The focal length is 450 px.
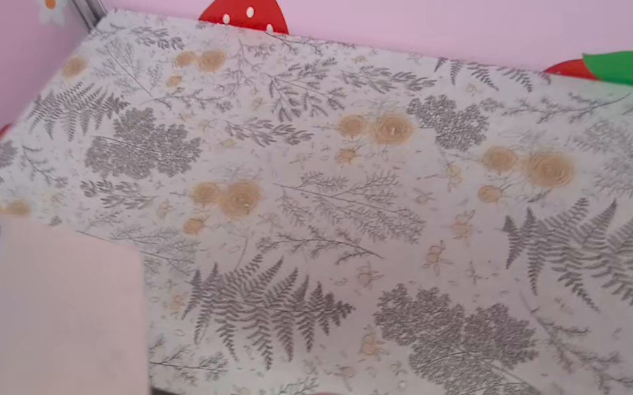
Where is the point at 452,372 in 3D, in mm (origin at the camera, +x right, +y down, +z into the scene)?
(104, 129, 351)

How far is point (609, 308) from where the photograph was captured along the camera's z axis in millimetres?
370

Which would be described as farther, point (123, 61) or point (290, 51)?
point (123, 61)

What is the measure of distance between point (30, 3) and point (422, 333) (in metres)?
0.683

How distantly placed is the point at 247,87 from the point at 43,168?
277 millimetres

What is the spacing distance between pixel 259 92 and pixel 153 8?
0.842 feet

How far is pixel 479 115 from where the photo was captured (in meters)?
0.495

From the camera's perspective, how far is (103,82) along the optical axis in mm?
607

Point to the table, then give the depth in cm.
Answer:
(524, 209), 42.7 cm

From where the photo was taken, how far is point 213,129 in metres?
0.530

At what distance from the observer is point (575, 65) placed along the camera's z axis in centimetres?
50.7

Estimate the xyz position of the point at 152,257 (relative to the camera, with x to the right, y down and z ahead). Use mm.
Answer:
(-171, 58, 440)

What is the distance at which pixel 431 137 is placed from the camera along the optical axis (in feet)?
1.591

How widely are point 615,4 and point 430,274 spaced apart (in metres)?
0.279

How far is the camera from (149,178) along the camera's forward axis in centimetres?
50.0

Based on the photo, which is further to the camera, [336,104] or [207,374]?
[336,104]

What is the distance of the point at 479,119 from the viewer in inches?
19.35

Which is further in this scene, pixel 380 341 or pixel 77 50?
pixel 77 50
